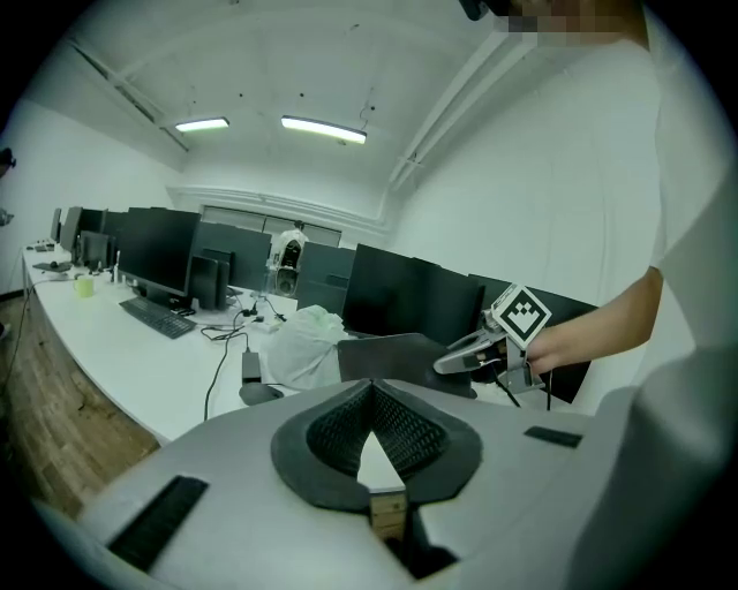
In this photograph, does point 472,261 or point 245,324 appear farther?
point 472,261

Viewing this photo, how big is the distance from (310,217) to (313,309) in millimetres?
3468

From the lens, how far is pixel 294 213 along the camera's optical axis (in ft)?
10.804

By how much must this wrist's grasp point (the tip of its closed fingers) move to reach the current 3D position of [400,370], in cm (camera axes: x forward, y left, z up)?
(17.1, -4.3, -7.6)

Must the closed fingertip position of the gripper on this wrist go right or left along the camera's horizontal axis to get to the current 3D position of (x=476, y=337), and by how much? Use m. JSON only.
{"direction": "right", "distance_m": 0.178}

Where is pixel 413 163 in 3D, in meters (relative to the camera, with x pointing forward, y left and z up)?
(2.122, -0.617, 1.902)

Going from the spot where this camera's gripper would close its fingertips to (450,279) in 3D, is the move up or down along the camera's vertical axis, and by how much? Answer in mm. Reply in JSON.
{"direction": "up", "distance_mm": 114}

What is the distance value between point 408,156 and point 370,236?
1846 mm

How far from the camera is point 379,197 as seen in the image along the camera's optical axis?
320.6 cm

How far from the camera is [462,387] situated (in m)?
0.253

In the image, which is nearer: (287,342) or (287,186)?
(287,342)

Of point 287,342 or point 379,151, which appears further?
point 379,151

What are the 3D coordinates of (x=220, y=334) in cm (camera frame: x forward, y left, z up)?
(53.1, 56.6, -15.2)

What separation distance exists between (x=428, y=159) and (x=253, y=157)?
11.449 feet

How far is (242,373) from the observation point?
372 mm

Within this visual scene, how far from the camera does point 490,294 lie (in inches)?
28.18

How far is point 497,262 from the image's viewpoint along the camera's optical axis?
97.4 cm

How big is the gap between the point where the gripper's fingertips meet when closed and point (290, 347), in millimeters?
369

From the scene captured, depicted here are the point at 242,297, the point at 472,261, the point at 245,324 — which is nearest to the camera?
the point at 245,324

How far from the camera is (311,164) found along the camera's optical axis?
2.883 m

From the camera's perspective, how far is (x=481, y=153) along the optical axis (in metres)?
1.214

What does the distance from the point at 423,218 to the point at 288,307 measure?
2.093m

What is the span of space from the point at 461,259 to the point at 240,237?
5.132 feet

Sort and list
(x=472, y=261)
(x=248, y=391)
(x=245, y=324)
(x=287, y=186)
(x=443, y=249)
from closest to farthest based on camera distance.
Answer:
(x=248, y=391) → (x=245, y=324) → (x=472, y=261) → (x=443, y=249) → (x=287, y=186)

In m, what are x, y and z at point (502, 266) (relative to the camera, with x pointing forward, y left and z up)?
(0.931, -0.822, 0.175)

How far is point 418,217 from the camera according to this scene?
247.8 cm

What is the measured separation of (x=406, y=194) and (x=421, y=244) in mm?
1807
